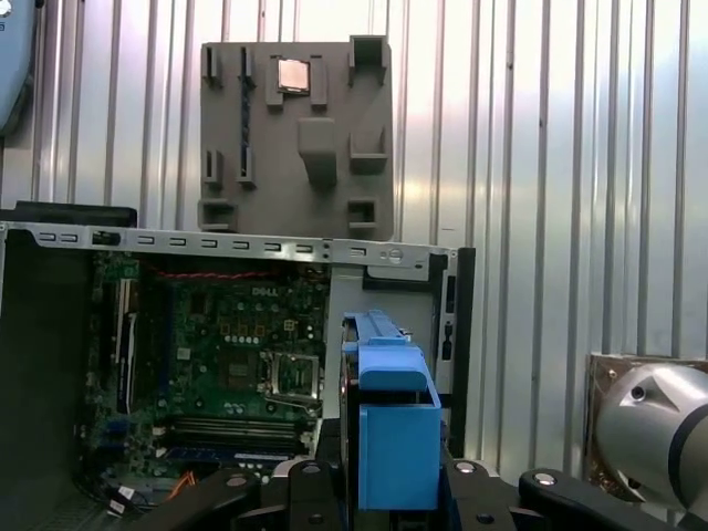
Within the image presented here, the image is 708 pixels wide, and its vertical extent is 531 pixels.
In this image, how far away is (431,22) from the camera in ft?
1.608

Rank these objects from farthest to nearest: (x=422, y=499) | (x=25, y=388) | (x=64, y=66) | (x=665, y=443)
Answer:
(x=64, y=66)
(x=665, y=443)
(x=25, y=388)
(x=422, y=499)

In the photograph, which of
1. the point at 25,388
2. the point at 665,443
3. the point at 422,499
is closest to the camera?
the point at 422,499

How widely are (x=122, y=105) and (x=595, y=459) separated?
2.140 feet

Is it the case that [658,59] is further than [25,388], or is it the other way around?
[658,59]

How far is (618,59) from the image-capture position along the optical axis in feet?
1.622

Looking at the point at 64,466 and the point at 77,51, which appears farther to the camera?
the point at 77,51

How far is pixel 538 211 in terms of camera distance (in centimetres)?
48.8

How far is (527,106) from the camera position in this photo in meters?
0.491

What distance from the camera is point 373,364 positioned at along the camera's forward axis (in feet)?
0.388

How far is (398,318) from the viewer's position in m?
0.323

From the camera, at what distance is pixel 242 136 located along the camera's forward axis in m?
0.456

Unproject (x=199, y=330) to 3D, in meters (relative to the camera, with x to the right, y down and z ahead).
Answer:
(-0.159, 0.062, 0.459)

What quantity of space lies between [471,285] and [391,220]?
185 millimetres

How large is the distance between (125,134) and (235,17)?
17.8cm

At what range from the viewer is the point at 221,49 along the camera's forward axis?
47.2cm

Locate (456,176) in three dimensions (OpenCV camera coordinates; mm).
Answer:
(116, -105, 487)

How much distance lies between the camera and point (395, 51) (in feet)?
1.602

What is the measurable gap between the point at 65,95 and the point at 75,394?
1.057 feet

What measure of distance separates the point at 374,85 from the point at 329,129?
0.574 feet

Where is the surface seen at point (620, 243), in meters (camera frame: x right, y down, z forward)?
(0.302, -0.030, 0.489)

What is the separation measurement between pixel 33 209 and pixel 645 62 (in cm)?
63.0

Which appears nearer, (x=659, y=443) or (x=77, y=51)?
(x=659, y=443)
